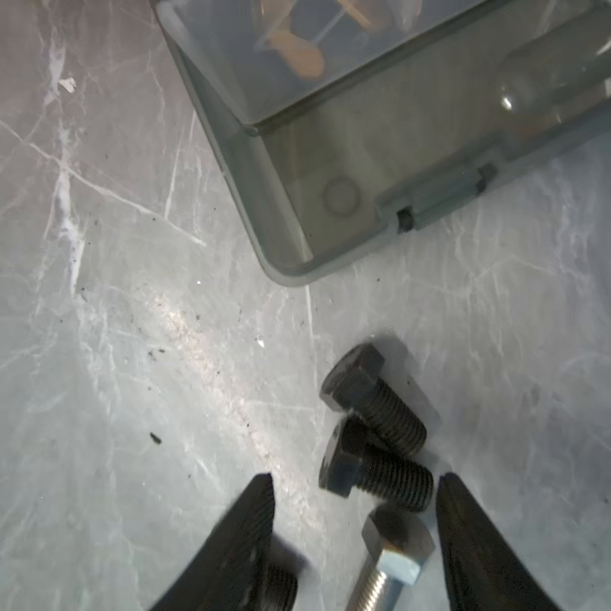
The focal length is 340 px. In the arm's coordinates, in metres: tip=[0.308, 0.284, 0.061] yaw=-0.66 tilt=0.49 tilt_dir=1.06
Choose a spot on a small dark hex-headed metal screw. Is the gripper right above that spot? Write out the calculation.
Small dark hex-headed metal screw: at (354, 391)
Spot straight below the gripper: (356, 453)
Offset right in the image ≈ 0.000 m
Offset up in the image ≈ 0.020 m
Image right, in the arm's axes = (cos(yaw), sin(yaw)) = (cos(-0.66), sin(-0.66)) = (0.790, -0.613)
Image up, in the arm's axes = (-sin(yaw), cos(yaw)) = (0.613, 0.790)
Move = offset right · image right + offset up · image up = 0.000 · (0.790, -0.613) + 0.020 · (0.613, 0.790) = (0.012, 0.016) m
New position = tip + move = (0.308, 0.284) + (0.012, 0.016) = (0.320, 0.300) m
Distance to move = √(0.012² + 0.016²) = 0.02000 m
Lined up (within 0.02 m)? 0.02000 ≥ 0.02, so no
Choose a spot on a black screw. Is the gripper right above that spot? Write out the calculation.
Black screw: at (279, 580)
Spot straight below the gripper: (356, 453)
Offset right in the image ≈ -0.030 m
Offset up in the image ≈ -0.053 m
Image right, in the arm's axes = (cos(yaw), sin(yaw)) = (cos(-0.66), sin(-0.66)) = (0.790, -0.613)
Image up, in the arm's axes = (-sin(yaw), cos(yaw)) = (0.613, 0.790)
Move = offset right · image right + offset up · image up = -0.030 · (0.790, -0.613) + (-0.053) · (0.613, 0.790) = (-0.056, -0.023) m
New position = tip + move = (0.308, 0.284) + (-0.056, -0.023) = (0.252, 0.261) m
Distance to move = √((-0.056)² + (-0.023)²) = 0.061 m
Lined up (within 0.02 m)? 0.061 ≥ 0.02, so no
